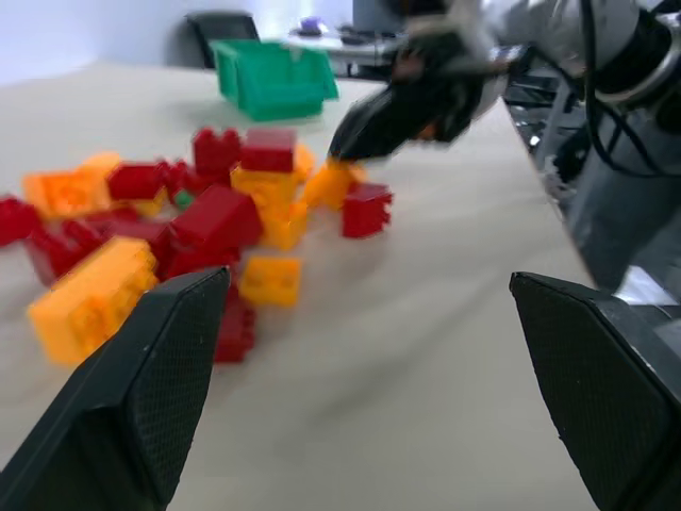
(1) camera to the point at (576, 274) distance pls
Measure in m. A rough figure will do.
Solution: 0.28 meters from the camera.
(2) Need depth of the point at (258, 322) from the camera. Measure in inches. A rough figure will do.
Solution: The point at (258, 322) sits about 9 inches away.
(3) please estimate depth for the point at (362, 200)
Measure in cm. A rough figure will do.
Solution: I'd estimate 28 centimeters.
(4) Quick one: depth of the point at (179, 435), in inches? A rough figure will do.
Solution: Close to 3 inches.
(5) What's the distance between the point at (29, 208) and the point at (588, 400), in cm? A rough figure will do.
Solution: They're about 32 centimeters apart.
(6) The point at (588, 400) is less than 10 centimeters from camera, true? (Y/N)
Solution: Y.
